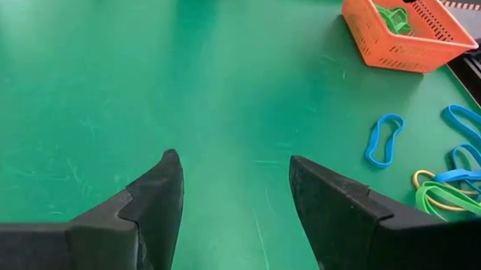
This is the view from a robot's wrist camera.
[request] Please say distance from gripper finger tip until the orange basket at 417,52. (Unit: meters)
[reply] 0.325
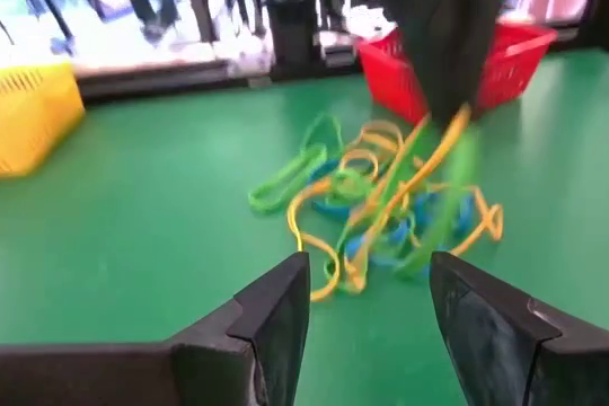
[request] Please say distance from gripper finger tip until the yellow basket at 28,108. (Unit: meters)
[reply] 0.370
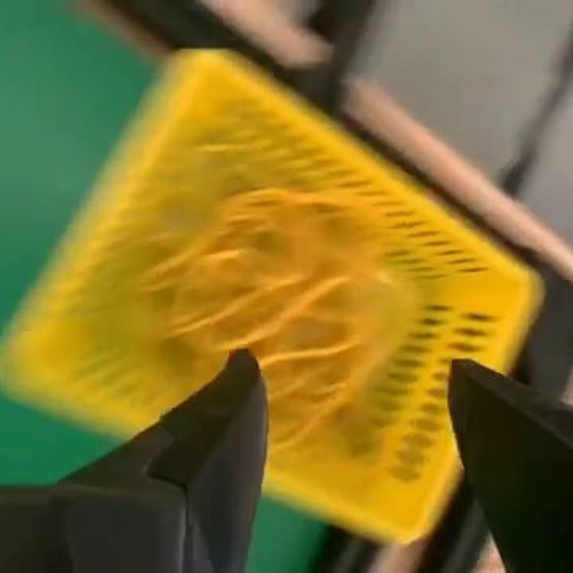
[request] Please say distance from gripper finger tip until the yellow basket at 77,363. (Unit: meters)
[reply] 0.105
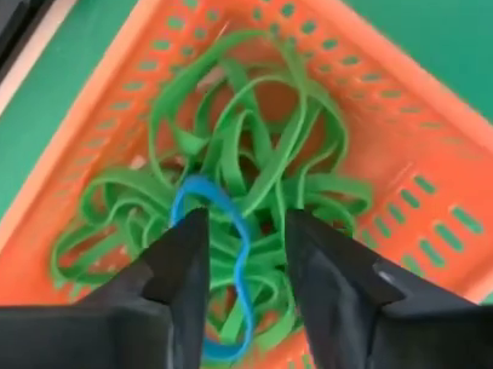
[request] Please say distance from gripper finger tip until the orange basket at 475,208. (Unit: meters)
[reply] 0.065
